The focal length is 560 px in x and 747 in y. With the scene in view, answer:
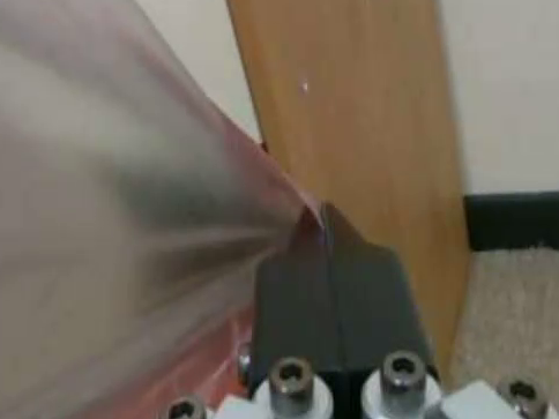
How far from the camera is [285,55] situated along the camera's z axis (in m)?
0.303

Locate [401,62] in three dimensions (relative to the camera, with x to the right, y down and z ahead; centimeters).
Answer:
(10.1, -9.2, 46.5)

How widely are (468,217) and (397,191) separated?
0.225 metres

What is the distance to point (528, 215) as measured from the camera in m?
0.605

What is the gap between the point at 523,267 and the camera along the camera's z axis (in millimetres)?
602

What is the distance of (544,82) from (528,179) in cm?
8.5

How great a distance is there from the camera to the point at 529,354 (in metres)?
0.529

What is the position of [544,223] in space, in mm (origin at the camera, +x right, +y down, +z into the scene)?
(284, 11, 601)

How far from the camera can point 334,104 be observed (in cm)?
35.5

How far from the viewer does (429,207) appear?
52.4 centimetres

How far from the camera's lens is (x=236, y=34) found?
28.6 cm

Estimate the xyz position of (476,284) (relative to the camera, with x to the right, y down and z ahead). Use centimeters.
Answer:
(21.3, 6.1, 61.2)

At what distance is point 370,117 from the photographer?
40.3 centimetres

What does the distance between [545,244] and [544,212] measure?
2.9 centimetres

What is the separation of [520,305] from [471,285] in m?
0.055

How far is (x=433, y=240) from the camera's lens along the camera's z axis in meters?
0.531
